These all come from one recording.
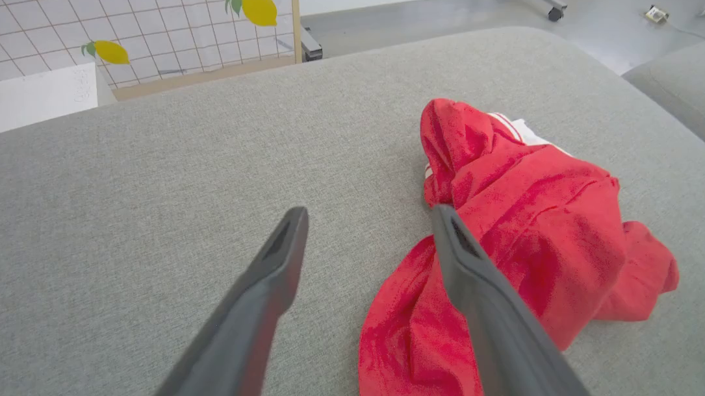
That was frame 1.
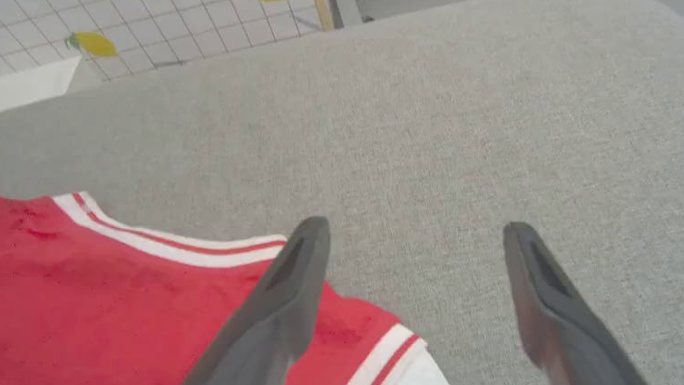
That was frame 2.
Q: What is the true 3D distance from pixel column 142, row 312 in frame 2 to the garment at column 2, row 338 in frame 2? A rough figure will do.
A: 7 cm
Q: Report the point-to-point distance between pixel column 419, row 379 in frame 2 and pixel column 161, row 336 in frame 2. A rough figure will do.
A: 13 cm
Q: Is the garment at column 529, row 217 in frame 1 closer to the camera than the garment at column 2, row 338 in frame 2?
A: yes
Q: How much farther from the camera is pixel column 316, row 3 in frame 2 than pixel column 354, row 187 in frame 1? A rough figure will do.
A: 58 cm
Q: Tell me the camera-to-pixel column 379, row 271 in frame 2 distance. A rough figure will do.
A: 24 cm
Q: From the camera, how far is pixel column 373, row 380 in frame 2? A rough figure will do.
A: 19 cm
